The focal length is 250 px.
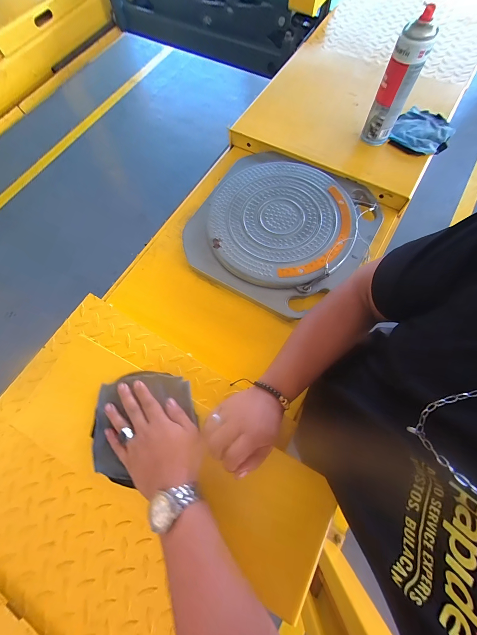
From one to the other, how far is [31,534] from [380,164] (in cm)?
98.9

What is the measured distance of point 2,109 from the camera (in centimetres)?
94.1

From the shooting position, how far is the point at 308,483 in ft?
1.16

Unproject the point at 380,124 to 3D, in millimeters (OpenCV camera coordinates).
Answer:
(324, -442, 568)

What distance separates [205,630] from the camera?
0.24 metres

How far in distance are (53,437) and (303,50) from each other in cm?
113.6

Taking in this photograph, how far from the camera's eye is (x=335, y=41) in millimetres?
732

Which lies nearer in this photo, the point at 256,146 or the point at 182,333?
the point at 182,333

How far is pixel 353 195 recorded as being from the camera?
61.1 cm

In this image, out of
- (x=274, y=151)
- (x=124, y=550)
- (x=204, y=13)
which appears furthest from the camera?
(x=204, y=13)

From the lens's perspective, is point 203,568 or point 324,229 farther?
point 324,229

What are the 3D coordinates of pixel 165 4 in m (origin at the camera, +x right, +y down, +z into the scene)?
(-0.289, -1.242, 0.982)

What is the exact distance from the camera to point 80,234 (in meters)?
2.15

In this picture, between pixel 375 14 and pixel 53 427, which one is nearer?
pixel 53 427

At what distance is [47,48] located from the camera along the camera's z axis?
0.98 meters

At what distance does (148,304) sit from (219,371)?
0.22 m

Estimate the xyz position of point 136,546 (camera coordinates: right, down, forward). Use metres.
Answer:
(-0.156, 0.349, 0.378)

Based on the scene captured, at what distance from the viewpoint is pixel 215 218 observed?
1.854 ft

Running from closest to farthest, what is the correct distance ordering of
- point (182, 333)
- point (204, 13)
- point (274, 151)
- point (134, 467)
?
point (134, 467) < point (182, 333) < point (274, 151) < point (204, 13)

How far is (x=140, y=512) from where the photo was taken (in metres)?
0.39

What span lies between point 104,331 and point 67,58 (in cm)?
141.9

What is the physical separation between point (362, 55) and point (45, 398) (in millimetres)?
1164

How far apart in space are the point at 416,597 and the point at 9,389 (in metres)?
0.62
